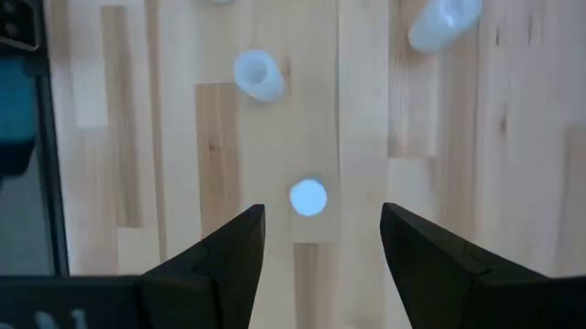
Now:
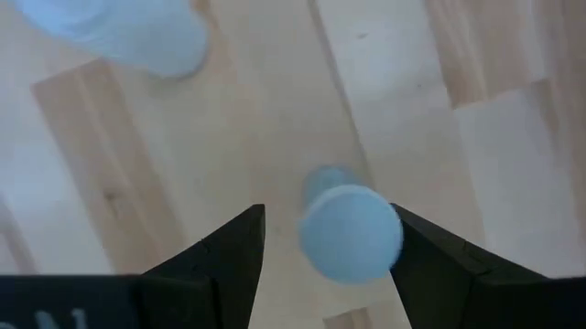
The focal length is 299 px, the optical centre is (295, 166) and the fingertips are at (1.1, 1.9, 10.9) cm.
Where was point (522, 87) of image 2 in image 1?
[423, 158]
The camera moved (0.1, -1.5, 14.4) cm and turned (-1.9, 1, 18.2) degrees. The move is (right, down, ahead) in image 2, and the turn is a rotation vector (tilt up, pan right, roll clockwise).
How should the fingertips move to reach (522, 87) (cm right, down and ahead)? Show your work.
In image 1: (423, 158)
Lens distortion: small
Corrected for the turn = (423, 158) rotated by (1.9, -1, -18.2) degrees = (407, 110)
Disparity in x = 407 - 522 = -115 px
Pixels from centre = 407 - 295 = 112 px
Depth = (focal length * move right - pixels from centre * move ahead) / disparity = (299 * 0.1 - 112 * 14.4) / (-115) = (29.9 - 1612.8) / (-115) = -1582.9 / (-115) = 13.8 cm
Right of the camera = (x - centre x) * depth / focal length = (522 - 295) * 13.8 / 299 = 10.5 cm
Down from the camera = (y - centre y) * depth / focal length = (87 - 166) * 13.8 / 299 = -3.6 cm
Offset = (right, down, depth) - fingertips = (10.5, -3.6, 13.8) - (1.1, 1.9, 10.9) = (9.4, -5.5, 2.9) cm
Between the fingers? no
